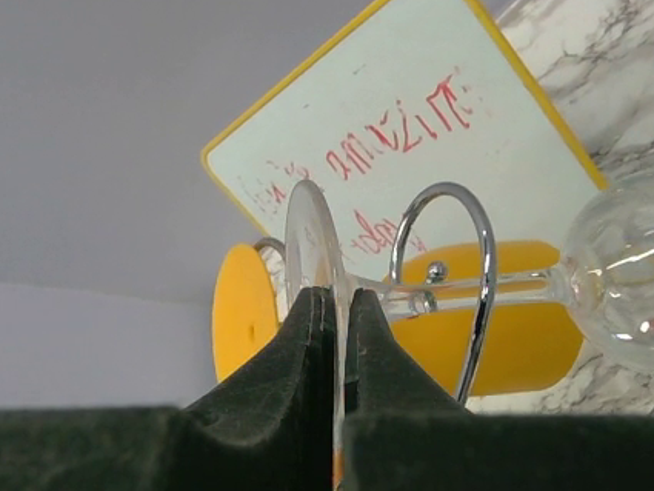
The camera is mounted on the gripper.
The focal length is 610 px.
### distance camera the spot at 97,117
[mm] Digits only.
673

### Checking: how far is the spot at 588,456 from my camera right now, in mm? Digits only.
32

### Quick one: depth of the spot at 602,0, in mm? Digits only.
532

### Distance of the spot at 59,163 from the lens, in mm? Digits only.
725

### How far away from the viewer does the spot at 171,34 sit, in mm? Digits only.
598

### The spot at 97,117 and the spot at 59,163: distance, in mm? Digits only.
93

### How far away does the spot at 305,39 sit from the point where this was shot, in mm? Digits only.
633

